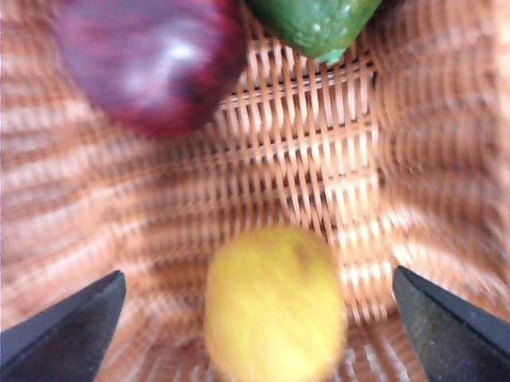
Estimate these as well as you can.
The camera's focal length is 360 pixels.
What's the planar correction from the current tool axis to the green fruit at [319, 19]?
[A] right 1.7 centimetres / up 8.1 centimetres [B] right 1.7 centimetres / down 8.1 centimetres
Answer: A
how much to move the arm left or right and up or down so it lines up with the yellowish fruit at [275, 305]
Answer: Right 0.4 centimetres / down 1.4 centimetres
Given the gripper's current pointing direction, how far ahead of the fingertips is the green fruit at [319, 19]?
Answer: 1.8 centimetres
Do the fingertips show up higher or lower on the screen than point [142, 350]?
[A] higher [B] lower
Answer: A
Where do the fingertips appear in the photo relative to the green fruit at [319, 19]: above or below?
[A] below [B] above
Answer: A
